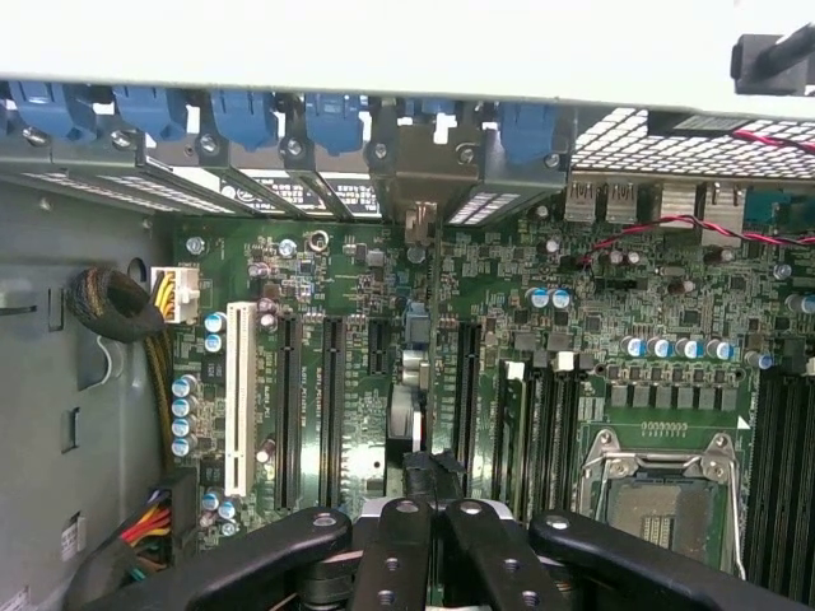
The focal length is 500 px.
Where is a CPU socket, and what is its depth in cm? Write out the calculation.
Position in the image: (675, 499)
Edges: (578, 497), (737, 504)
Size in pixels = √((737 − 578)² + (504 − 497)²) = 159 px
True size ≈ 7.7 cm
Distance = focal length × true size ÷ size in pixels = 500 × 7.7 ÷ 159 = 24.2 cm
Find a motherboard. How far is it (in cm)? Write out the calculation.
Position in the image: (587, 362)
Edges: (174, 366), (759, 392)
Size in pixels = √((759 − 174)² + (392 − 366)²) = 586 px
True size ≈ 27.4 cm
Distance = focal length × true size ÷ size in pixels = 500 × 27.4 ÷ 586 = 23.4 cm
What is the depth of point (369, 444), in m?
0.234
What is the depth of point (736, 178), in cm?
19.1
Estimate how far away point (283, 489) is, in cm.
23.2
